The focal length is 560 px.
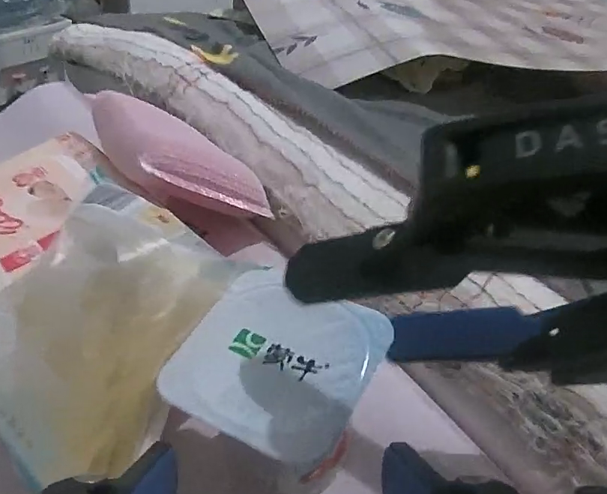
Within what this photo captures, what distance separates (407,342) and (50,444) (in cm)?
12.3

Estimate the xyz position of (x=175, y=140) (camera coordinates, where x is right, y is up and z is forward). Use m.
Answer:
(-0.065, 0.056, 0.282)

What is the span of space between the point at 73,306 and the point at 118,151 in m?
0.132

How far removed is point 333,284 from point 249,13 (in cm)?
52.2

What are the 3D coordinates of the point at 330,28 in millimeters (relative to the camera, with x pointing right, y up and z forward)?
(27, 210, 511)

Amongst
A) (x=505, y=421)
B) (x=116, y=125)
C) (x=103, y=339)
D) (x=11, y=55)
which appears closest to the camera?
(x=103, y=339)

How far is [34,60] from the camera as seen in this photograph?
53.34 inches

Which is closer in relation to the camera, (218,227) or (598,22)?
(218,227)

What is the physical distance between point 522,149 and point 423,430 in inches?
6.39

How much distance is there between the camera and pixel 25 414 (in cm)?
15.9

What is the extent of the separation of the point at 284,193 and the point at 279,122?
2.50 inches

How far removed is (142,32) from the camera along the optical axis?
0.477 metres

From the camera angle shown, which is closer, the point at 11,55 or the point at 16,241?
the point at 16,241

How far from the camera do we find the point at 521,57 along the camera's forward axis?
49.3cm

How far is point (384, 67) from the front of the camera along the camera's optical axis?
44.8 cm

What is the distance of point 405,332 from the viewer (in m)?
0.189

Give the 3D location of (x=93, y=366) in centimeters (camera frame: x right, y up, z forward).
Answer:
(-6.6, -3.6, 16.4)

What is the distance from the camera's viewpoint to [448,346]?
0.179 metres

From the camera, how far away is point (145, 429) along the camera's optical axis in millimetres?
166

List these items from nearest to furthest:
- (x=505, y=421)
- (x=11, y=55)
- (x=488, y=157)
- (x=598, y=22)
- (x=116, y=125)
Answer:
1. (x=488, y=157)
2. (x=505, y=421)
3. (x=116, y=125)
4. (x=598, y=22)
5. (x=11, y=55)

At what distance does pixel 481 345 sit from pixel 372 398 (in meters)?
0.074

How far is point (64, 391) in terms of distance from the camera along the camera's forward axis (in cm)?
16.1

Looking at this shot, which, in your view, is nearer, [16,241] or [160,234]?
[160,234]
